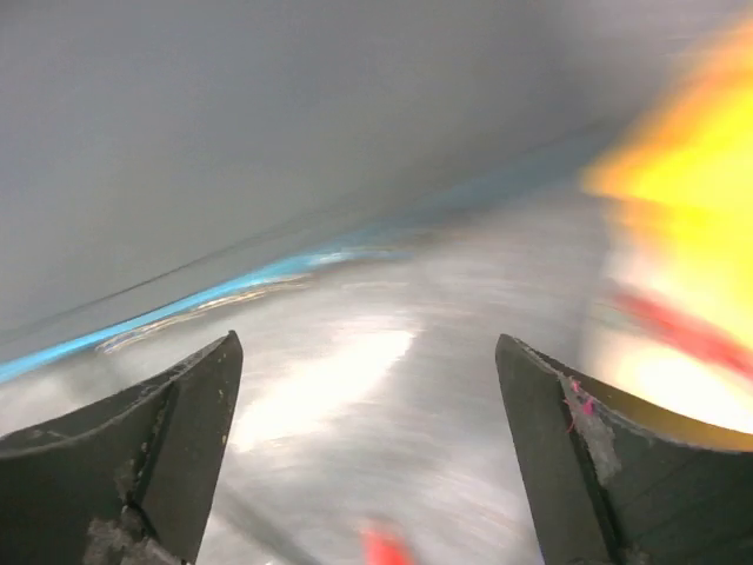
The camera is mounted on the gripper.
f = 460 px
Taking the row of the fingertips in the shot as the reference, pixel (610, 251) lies above it.
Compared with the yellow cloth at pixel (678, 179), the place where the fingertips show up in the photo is lower.
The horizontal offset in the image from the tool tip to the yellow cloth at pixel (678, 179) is 147 millimeters to the right.
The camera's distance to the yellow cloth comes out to 216 millimeters.
